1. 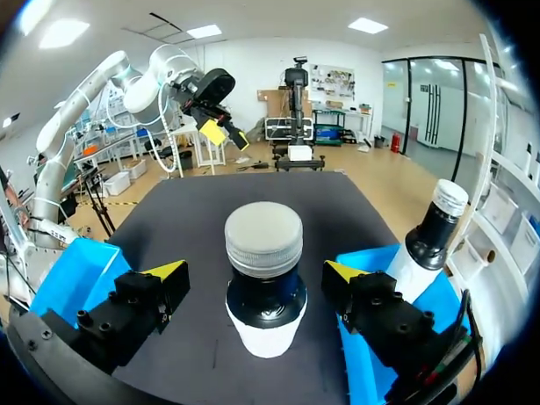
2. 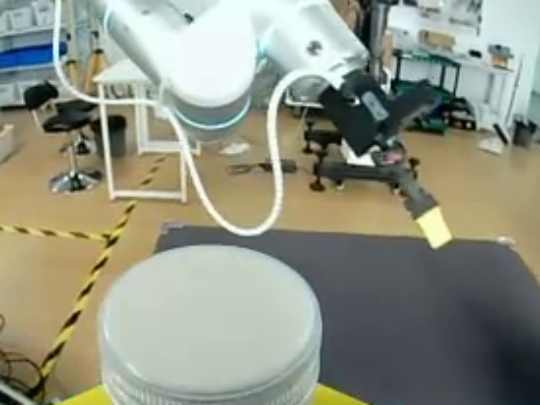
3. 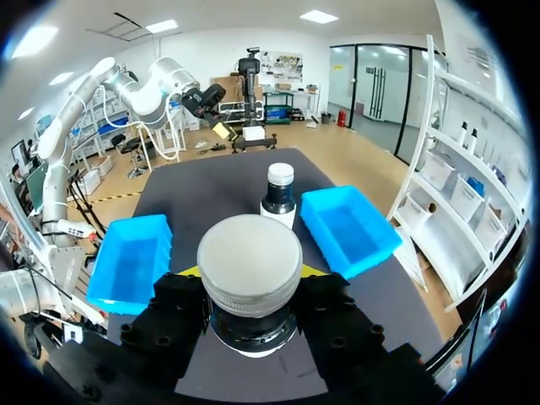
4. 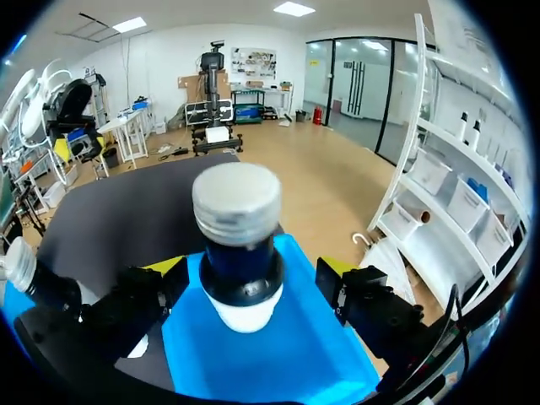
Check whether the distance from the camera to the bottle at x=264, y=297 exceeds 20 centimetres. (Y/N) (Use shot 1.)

N

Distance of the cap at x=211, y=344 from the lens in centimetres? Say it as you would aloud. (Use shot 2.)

Seven centimetres

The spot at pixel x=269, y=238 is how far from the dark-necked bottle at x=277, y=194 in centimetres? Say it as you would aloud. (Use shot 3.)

Twenty-one centimetres

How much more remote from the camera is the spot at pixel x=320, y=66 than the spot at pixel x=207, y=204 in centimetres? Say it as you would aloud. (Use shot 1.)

Two hundred seventy-eight centimetres

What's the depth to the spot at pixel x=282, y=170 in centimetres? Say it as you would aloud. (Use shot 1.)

Two hundred fifty-four centimetres

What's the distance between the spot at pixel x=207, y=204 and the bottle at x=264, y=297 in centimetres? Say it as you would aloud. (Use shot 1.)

Forty-one centimetres

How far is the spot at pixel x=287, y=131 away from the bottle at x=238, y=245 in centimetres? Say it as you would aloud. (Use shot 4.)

Three hundred forty-four centimetres

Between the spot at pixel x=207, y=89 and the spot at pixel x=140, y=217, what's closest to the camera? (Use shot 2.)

The spot at pixel x=207, y=89

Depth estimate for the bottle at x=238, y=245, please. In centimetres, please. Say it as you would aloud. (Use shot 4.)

Seven centimetres

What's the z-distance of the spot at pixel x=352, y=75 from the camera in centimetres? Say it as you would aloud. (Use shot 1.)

Three hundred thirty-one centimetres

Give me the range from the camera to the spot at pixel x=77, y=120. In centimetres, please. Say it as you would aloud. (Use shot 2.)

Two hundred twenty-four centimetres

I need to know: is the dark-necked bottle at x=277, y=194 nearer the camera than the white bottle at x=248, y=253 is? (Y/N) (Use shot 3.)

N

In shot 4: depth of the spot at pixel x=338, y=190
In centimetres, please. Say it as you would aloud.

One hundred seventy-eight centimetres

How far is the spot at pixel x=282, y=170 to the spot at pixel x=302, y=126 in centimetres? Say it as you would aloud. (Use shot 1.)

Sixty-six centimetres

